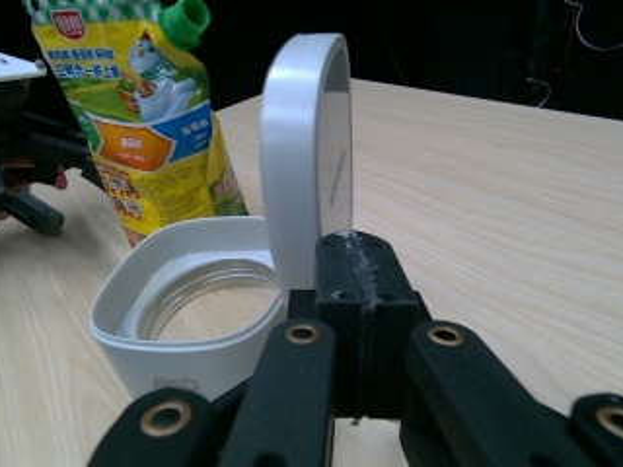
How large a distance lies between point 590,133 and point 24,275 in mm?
557

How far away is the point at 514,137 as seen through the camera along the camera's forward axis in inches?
17.53

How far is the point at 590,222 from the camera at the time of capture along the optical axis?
31.4cm

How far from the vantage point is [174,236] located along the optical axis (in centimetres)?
18.5

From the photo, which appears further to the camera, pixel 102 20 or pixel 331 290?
pixel 102 20

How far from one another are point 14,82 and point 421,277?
34.7cm

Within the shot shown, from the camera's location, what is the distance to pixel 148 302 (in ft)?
0.58

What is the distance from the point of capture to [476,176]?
39.1 cm

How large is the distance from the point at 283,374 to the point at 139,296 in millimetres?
132

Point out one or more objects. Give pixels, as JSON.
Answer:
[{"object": "clear jar", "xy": [178, 300]}]

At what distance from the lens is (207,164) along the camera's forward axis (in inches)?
10.73

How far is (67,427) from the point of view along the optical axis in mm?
235

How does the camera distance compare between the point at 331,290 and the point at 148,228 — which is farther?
the point at 148,228

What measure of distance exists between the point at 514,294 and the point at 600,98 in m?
1.42

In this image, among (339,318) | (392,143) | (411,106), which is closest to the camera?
(339,318)

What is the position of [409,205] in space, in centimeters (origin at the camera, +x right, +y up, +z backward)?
(8.5, 2.4, -36.7)

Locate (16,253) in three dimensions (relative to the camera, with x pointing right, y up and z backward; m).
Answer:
(-0.283, -0.020, -0.401)

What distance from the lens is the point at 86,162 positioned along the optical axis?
0.39 meters
